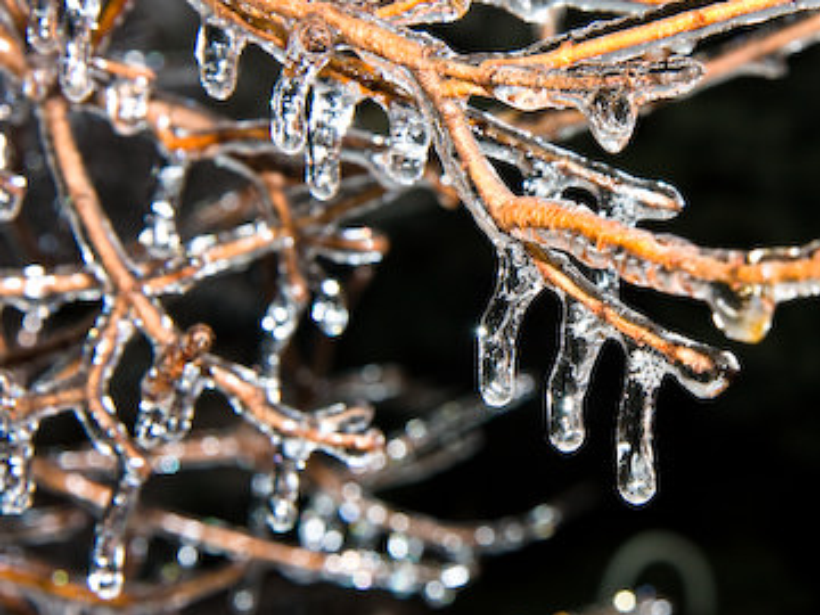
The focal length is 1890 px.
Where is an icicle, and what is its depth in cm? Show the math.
Pixel: (504, 324)
Edges: (490, 404), (518, 247)
Span in pixels = sqrt((518 - 490)^2 + (404 - 247)^2) = 159 px
Real span: about 2.4 cm
Depth = focal length * real span / span in pixels = 1890 * 2.4 / 159 = 28.5 cm
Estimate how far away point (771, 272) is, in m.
0.242
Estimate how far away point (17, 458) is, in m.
0.344
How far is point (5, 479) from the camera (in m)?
0.345
